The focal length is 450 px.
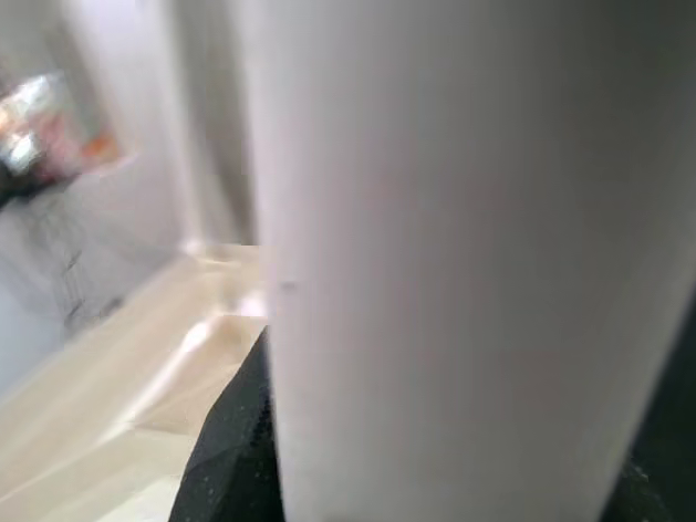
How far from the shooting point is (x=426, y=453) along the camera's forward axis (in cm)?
6.1

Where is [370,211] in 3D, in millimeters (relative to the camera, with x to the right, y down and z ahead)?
(2, -6, 51)

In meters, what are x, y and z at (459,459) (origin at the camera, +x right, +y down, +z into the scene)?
(0.015, 0.027, 0.061)

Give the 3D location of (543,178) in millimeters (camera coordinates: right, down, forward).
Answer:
(20, -8, 45)

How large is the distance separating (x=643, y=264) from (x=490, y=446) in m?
0.03

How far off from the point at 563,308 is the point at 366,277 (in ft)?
0.08

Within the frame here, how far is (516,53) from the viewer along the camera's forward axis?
0.04m

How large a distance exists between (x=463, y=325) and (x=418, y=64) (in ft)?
0.10

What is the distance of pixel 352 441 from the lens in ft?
0.21

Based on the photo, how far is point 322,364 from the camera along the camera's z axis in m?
0.06

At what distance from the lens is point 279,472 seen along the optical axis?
2.71 inches

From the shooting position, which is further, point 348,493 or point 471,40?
point 348,493

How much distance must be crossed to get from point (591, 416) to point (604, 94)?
4.2 cm

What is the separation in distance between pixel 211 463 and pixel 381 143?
5.0cm

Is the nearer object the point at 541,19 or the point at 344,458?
the point at 541,19

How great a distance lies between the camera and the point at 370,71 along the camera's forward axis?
0.05 meters

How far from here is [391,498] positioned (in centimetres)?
6.5

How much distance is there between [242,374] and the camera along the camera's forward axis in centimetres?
7.6

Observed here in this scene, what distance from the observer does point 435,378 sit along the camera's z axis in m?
0.06
